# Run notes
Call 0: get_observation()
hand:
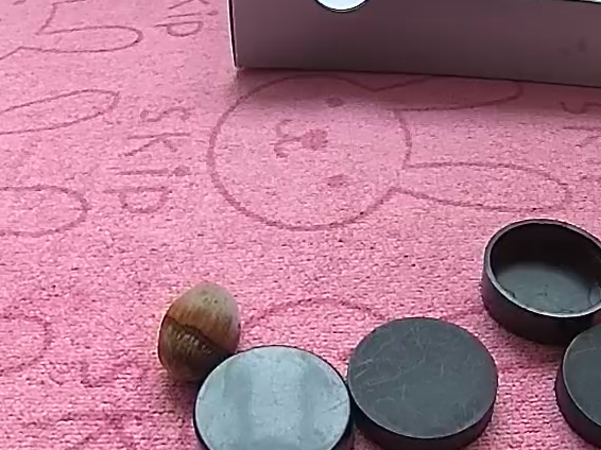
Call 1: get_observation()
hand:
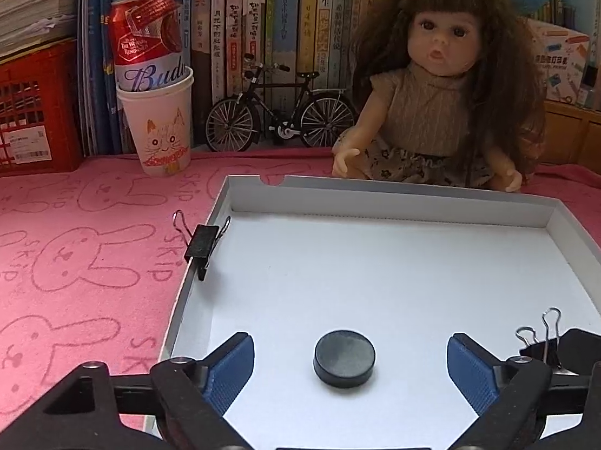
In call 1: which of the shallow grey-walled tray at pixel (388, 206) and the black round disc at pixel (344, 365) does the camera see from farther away The shallow grey-walled tray
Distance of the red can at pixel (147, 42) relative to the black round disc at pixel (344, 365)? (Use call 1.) 30.9 centimetres
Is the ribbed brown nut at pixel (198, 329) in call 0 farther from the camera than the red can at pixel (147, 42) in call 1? No
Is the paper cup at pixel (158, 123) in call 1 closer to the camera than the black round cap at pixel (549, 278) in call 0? No
